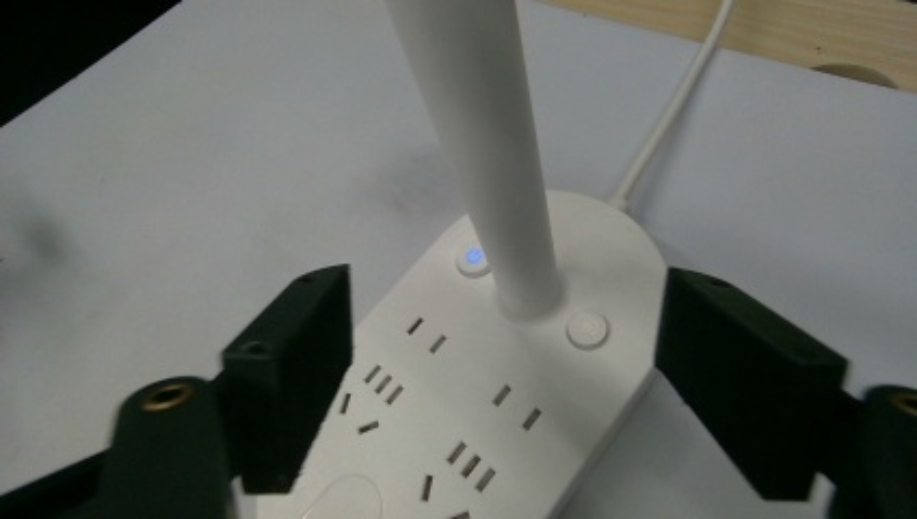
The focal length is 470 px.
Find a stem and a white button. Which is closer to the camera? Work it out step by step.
Stem: pixel (487, 139), depth ~ 9.9 cm
White button: pixel (587, 329), depth ~ 16.3 cm
Depths: 9.9 < 16.3
Closer to the camera: stem
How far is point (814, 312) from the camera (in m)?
0.178
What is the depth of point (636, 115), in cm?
24.7
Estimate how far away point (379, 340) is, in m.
0.184
